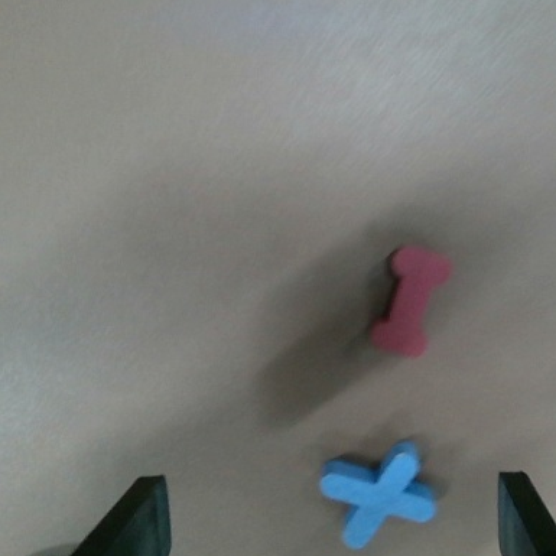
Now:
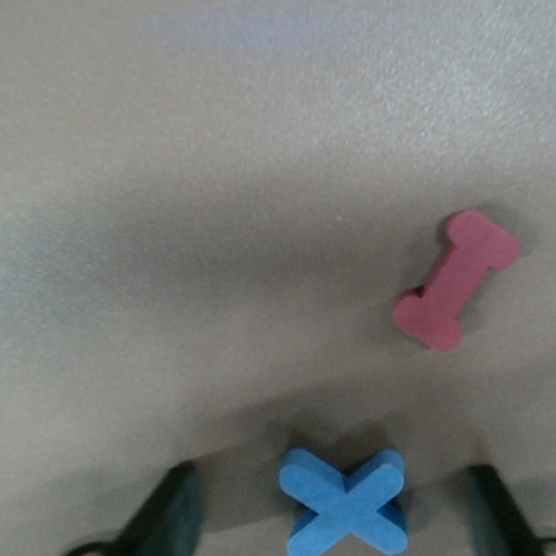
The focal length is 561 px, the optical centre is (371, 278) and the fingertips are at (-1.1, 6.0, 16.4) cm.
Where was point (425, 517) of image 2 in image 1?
[443, 486]
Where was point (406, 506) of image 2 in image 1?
[426, 479]
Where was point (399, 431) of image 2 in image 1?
[404, 423]
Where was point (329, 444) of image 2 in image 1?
[354, 449]
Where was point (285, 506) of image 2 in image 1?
[332, 507]
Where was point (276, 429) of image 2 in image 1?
[308, 451]
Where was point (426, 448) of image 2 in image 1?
[428, 432]
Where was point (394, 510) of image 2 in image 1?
[418, 485]
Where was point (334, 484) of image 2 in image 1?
[365, 480]
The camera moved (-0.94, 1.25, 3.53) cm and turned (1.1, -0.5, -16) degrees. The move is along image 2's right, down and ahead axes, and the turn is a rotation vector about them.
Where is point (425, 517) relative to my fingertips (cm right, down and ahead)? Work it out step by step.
Match in image 1: (443, 486)
Lens distortion: small
Without the rotation = (443, 486) rotated by (-1.1, 0.5, 16) degrees = (386, 511)
Parallax in x = 386 - 425 = -39 px
Pixels from centre = 386 - 371 = 15 px
Depth = (focal length · move right - pixels from centre · move ahead) / parallax = (561 · (-0.94) - 15 · 3.53) / (-39) = (-527.34 - 52.95) / (-39) = -580.29 / (-39) = 14.9 cm
Right of the camera = (x - centre x) · depth / focal length = (425 - 371) · 14.9 / 561 = 1.4 cm
Down from the camera = (y - centre y) · depth / focal length = (517 - 278) · 14.9 / 561 = 6.3 cm
Offset = (right, down, depth) - fingertips = (1.4, 6.3, 14.9) - (-1.1, 6.0, 16.4) = (2.5, 0.3, -1.5) cm
Between the fingers? maybe
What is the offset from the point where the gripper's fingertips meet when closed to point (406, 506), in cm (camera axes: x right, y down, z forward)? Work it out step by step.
Match in image 1: (426, 479)
Lens distortion: small
Without the rotation = (426, 479) rotated by (-1.1, 0.5, 16) degrees = (372, 499)
Parallax in x = 372 - 406 = -34 px
Pixels from centre = 372 - 371 = 1 px
Depth = (focal length · move right - pixels from centre · move ahead) / parallax = (561 · (-0.94) - 1 · 3.53) / (-34) = (-527.34 - 3.53) / (-34) = -530.87 / (-34) = 15.6 cm
Right of the camera = (x - centre x) · depth / focal length = (406 - 371) · 15.6 / 561 = 1.0 cm
Down from the camera = (y - centre y) · depth / focal length = (506 - 278) · 15.6 / 561 = 6.3 cm
Offset = (right, down, depth) - fingertips = (1.0, 6.3, 15.6) - (-1.1, 6.0, 16.4) = (2.1, 0.3, -0.8) cm
Between the fingers? maybe
